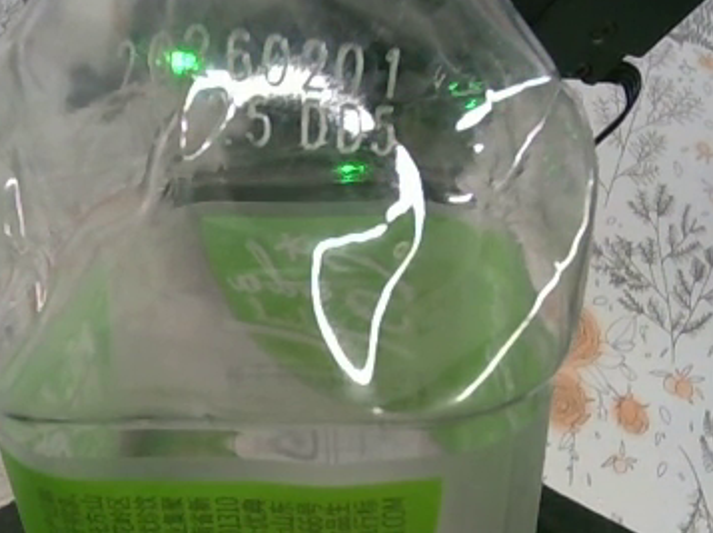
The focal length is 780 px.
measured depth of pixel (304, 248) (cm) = 6
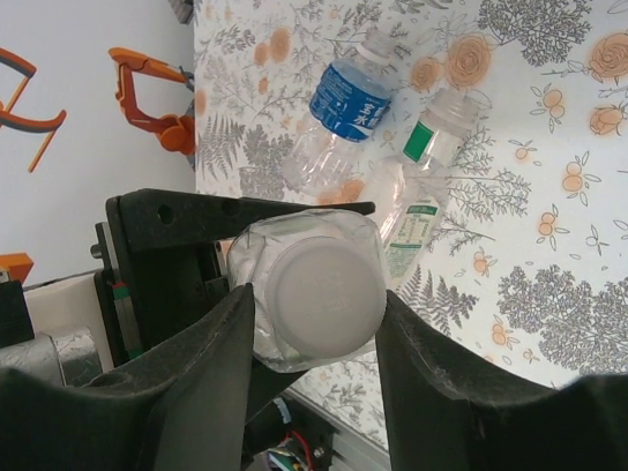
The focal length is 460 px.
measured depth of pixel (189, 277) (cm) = 19
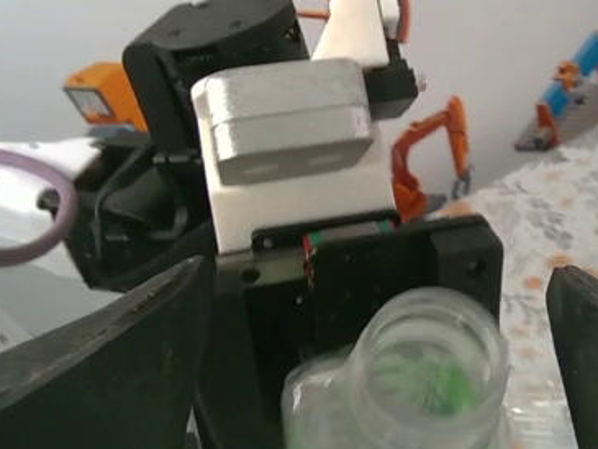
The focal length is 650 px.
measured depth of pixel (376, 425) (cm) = 15
